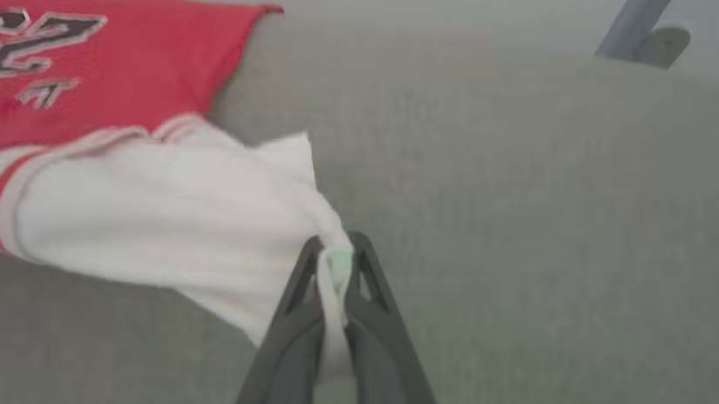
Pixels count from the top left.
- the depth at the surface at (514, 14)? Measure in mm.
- approximately 393 mm
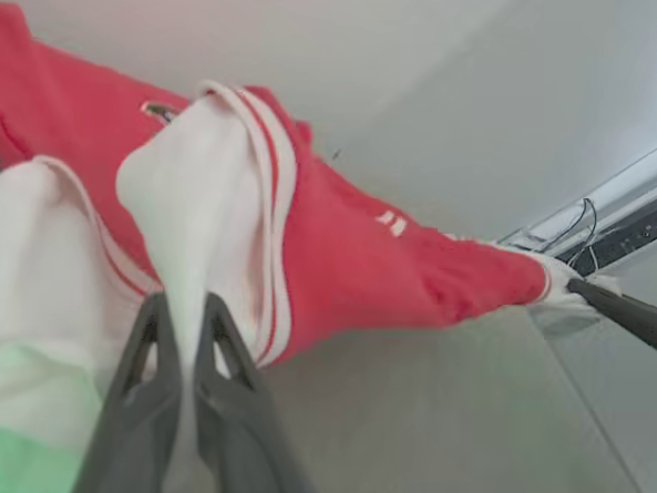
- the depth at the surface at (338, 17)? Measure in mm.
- approximately 511 mm
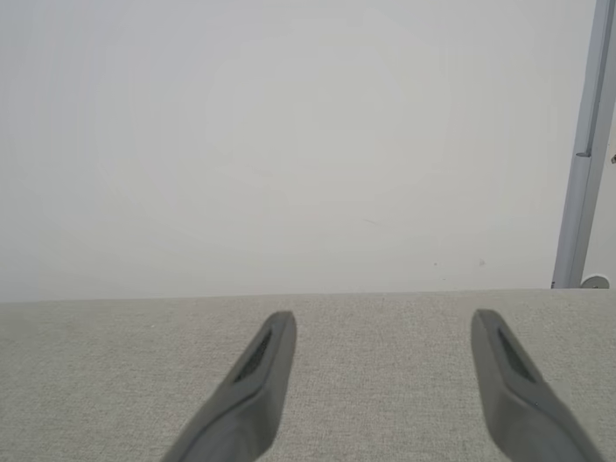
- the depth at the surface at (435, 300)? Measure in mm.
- approximately 400 mm
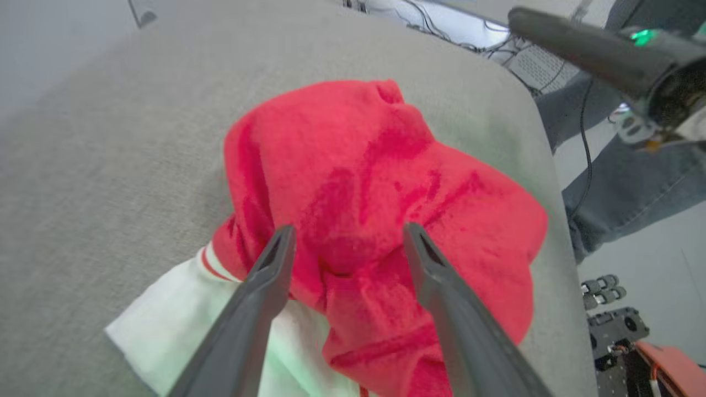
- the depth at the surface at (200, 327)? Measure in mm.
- approximately 123 mm
